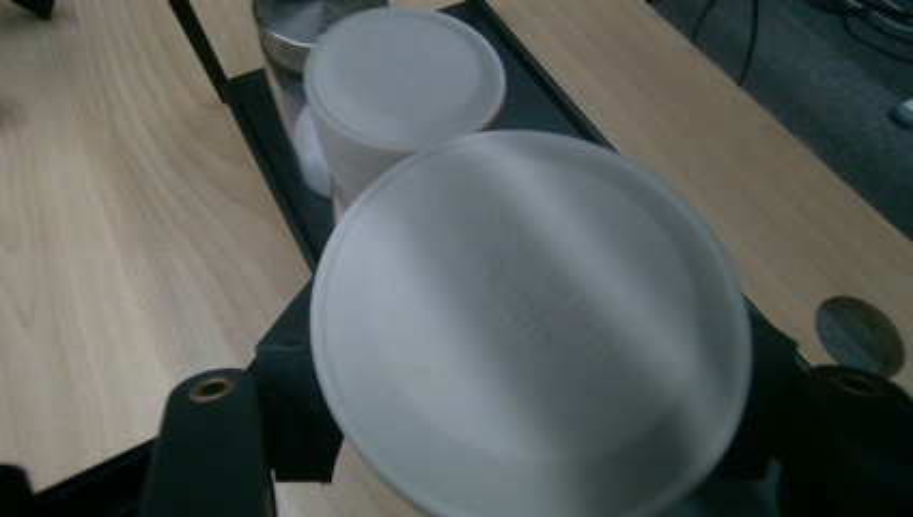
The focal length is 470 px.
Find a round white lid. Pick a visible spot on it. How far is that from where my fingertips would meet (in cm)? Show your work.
Where the fingertips would meet: at (492, 295), depth ≈ 11.2 cm
Round white lid: at (403, 74), depth ≈ 12.7 cm
Forward = object depth − fingertip depth = 12.7 − 11.2 = 1.5 cm
Right of the fingertips ≈ -2.3 cm
Down from the fingertips ≈ -5.9 cm
Distance = √(forward² + right² + down²) = √(1.5² + (-2.3)² + (-5.9)²) = 6.5 cm
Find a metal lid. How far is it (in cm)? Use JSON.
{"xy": [293, 37], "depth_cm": 17.5}
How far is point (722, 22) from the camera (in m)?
1.380
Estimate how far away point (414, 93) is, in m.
0.124
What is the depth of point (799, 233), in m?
0.291
